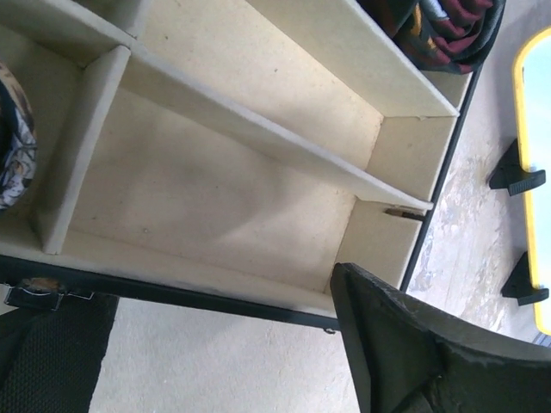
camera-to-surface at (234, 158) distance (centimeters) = 17
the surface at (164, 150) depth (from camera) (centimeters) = 15
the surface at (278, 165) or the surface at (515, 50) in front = surface at (278, 165)
